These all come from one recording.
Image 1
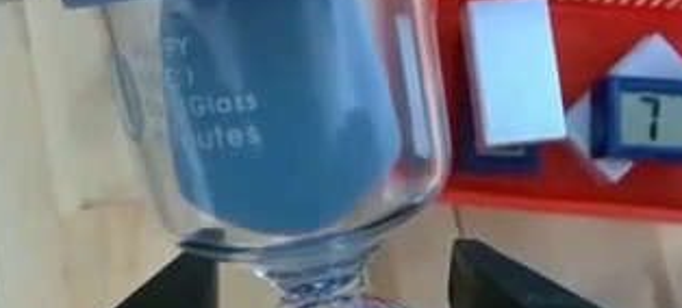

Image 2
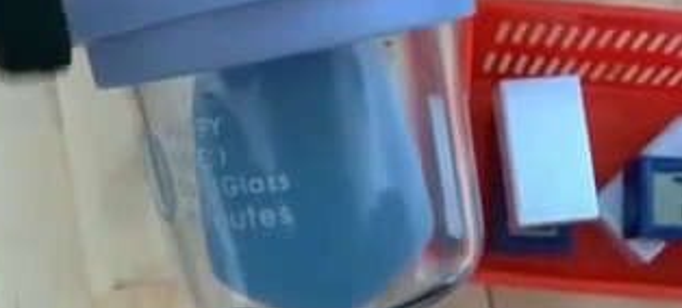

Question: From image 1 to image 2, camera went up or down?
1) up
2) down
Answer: 1)

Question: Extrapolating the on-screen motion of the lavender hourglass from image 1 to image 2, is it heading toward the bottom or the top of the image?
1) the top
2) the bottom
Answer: 2)

